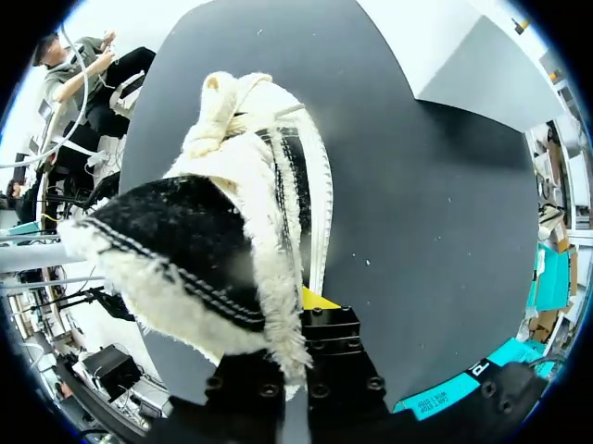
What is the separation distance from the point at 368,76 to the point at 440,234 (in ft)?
0.595

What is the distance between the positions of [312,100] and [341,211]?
110 mm

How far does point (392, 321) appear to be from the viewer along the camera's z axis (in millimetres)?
157

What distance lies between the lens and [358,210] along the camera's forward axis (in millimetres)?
159

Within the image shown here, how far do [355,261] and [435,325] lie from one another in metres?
0.131

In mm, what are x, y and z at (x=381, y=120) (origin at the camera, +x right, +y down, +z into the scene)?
(80, -96, 158)

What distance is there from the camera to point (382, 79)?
15.7cm

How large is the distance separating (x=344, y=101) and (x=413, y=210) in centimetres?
12.3

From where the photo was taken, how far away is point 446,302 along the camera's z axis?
5.98 inches

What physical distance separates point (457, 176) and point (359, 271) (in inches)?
5.80

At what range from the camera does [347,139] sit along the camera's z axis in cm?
16.0

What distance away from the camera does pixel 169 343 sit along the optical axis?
0.566ft

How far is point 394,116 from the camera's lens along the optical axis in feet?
0.514

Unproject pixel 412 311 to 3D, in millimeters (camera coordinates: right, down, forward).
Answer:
(115, 91, 155)

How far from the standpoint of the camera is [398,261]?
0.515 feet

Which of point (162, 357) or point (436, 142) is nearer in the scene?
point (436, 142)

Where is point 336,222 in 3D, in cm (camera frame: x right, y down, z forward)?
(3.3, 0.2, 16.1)

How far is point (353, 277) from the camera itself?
6.29 inches

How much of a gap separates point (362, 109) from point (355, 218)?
10.6 cm
